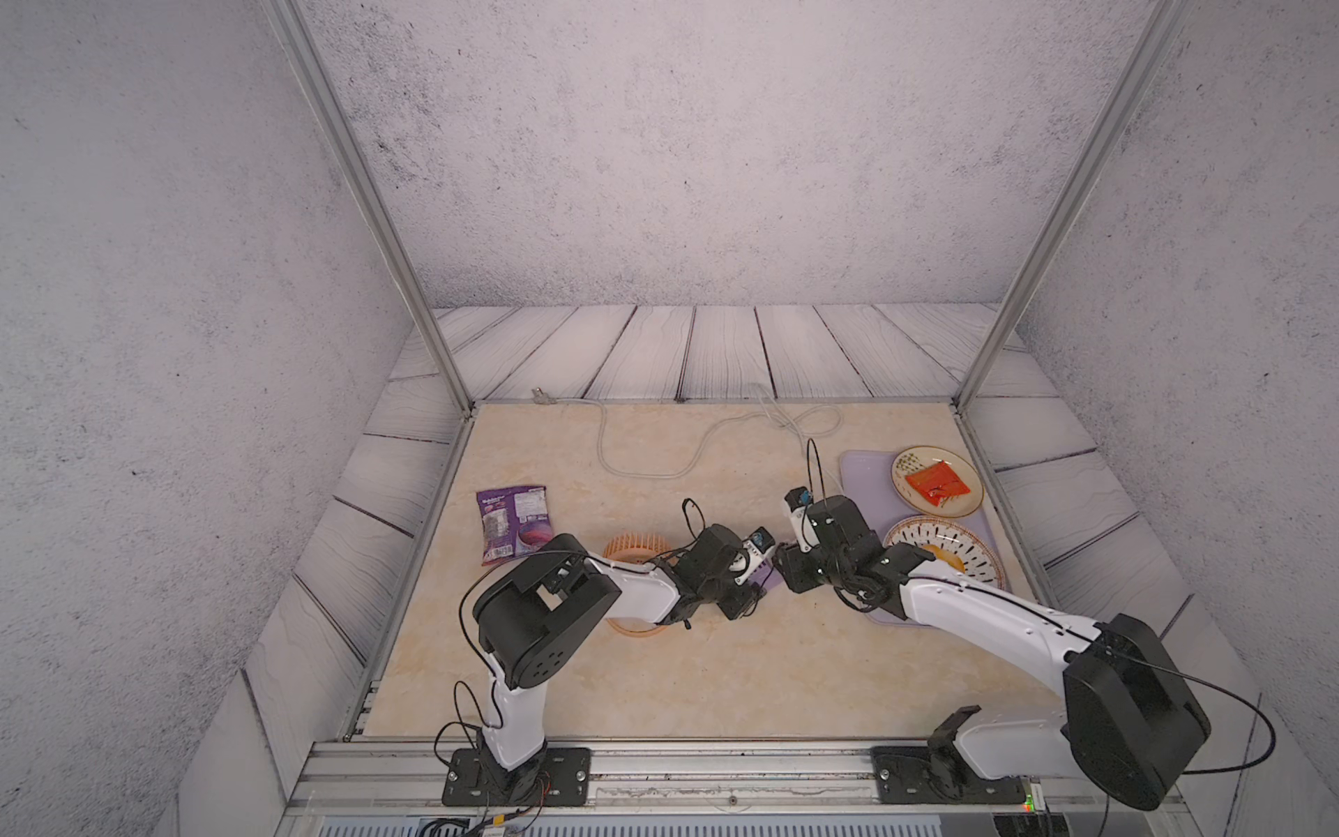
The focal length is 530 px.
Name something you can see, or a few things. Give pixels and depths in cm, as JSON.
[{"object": "red snack packet", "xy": [937, 482], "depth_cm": 105.2}, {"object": "beige plate with red packet", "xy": [936, 479], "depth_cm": 106.4}]
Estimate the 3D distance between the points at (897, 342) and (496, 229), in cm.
84.7
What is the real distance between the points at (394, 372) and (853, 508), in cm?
84.8
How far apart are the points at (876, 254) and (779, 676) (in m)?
0.772
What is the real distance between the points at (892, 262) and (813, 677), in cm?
76.1
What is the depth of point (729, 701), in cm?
82.1
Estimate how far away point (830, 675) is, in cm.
83.9
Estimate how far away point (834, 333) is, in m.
1.136
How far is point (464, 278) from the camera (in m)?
1.030
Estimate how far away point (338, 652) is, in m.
0.826
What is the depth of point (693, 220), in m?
0.945
